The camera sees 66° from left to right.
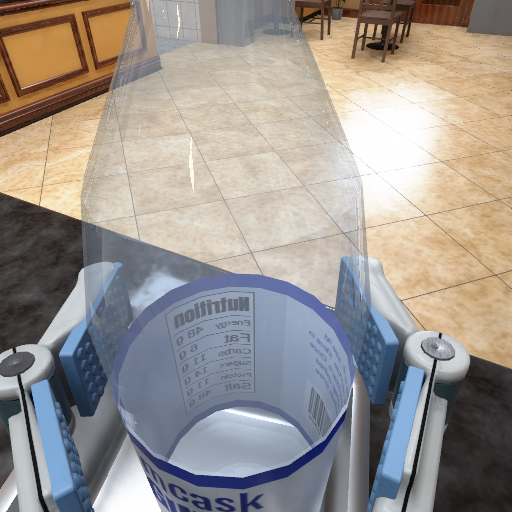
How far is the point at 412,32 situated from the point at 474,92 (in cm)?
278.4

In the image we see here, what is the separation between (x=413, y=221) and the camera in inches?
87.15

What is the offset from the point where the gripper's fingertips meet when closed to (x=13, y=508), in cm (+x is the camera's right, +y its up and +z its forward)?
(-16.8, -16.7, 14.9)

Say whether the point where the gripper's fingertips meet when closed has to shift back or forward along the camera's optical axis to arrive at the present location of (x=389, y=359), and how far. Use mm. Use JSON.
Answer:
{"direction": "back", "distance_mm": 33}

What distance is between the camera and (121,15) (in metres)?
3.817

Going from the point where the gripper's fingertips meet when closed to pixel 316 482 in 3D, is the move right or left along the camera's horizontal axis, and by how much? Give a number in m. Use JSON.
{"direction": "right", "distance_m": 0.027}

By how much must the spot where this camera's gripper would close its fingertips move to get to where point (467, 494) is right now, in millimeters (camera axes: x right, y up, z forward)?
(210, -214, 242)

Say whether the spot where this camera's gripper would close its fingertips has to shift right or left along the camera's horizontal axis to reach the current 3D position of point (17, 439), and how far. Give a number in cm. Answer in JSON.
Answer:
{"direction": "left", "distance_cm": 4.4}

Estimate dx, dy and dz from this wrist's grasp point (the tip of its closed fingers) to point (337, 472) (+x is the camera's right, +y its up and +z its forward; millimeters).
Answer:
(79, -175, 211)

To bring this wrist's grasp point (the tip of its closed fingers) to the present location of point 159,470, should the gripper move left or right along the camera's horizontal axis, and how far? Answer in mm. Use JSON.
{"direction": "left", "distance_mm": 19}

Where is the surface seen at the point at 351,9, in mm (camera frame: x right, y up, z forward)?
(1664, 4296, 6858)

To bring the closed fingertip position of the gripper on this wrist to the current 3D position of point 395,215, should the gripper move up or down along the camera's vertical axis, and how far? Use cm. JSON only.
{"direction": "up", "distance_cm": 24.8}

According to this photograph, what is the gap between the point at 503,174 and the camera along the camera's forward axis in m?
2.629

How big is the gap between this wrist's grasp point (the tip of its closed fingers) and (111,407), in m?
0.331

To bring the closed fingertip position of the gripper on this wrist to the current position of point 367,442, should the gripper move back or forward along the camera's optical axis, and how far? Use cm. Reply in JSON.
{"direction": "forward", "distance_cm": 18.0}

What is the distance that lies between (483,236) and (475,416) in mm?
1957

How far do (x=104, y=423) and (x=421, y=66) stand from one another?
17.254 ft

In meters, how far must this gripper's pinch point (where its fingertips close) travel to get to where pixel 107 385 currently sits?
0.311

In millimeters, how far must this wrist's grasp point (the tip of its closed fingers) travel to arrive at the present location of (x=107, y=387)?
312

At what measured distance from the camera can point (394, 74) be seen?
14.273 ft
